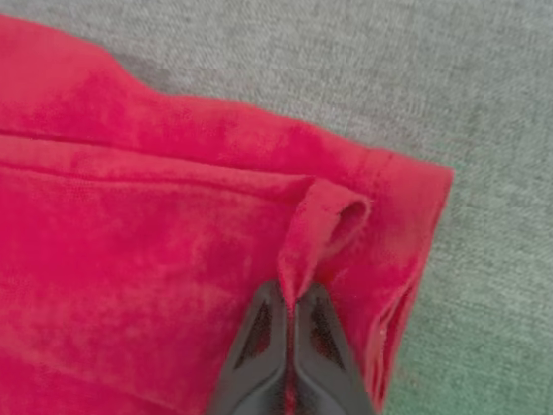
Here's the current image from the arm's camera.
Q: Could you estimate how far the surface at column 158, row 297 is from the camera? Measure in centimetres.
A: It's about 10.0 centimetres away.
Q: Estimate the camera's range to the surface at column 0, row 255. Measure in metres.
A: Roughly 0.103 metres from the viewpoint.
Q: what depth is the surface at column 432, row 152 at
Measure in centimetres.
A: It's roughly 11.3 centimetres from the lens.
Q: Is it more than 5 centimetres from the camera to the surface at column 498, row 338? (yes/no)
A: Yes
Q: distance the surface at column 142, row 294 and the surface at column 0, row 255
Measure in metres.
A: ~0.032 metres
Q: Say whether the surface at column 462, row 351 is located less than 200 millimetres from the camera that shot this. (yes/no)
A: Yes
